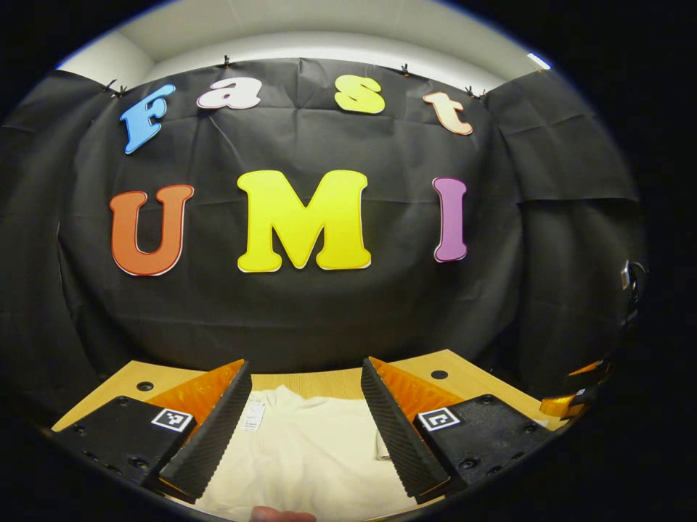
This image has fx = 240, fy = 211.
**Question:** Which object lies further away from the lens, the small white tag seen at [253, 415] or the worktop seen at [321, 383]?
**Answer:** the worktop

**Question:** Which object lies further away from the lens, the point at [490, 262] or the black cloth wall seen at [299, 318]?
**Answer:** the point at [490, 262]

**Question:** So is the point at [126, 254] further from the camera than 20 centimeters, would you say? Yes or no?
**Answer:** yes

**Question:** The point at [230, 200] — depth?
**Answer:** about 50.8 centimeters

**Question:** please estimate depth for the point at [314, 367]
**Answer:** about 58.6 centimeters

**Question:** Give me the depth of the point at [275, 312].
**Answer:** about 54.0 centimeters

